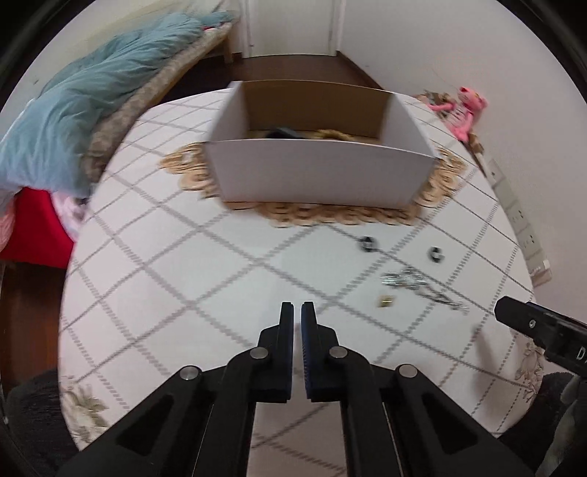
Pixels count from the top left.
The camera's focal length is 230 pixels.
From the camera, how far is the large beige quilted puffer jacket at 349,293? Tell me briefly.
This image doesn't seem to have a large beige quilted puffer jacket in it.
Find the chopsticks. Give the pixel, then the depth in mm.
The camera can't see the chopsticks from here.
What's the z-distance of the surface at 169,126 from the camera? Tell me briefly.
Its depth is about 265 mm.
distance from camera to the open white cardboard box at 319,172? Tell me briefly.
The open white cardboard box at 319,172 sits about 162 mm away.
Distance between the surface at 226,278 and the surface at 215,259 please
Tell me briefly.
It's about 19 mm.
